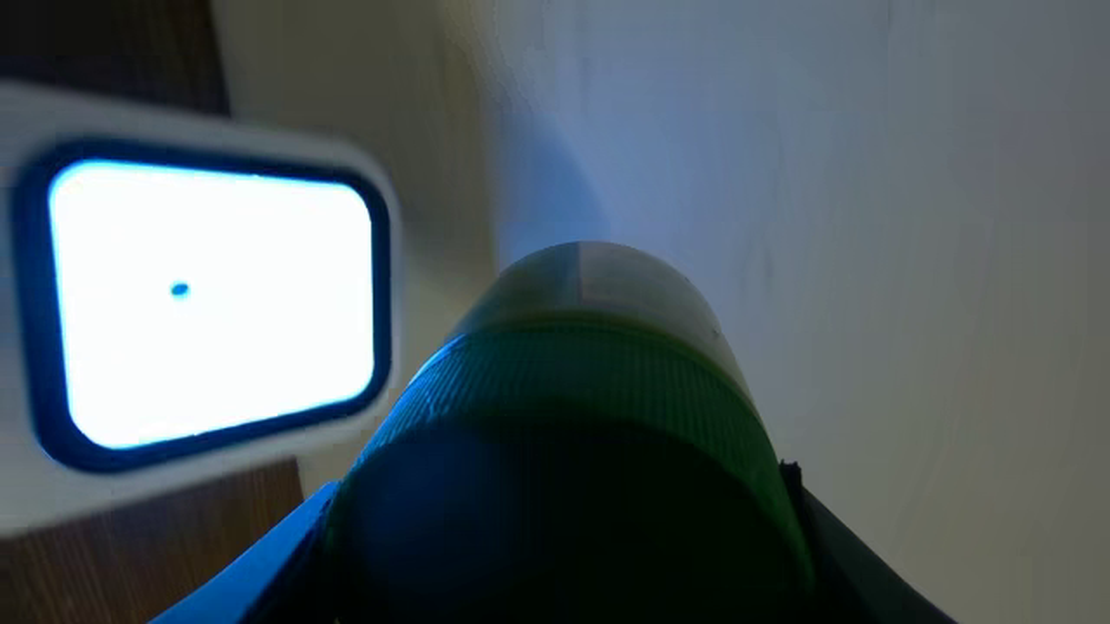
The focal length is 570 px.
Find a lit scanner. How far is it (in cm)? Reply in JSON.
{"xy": [207, 304], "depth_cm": 13.9}
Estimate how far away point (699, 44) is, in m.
0.16
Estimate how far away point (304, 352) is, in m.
0.16
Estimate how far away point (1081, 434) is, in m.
0.16
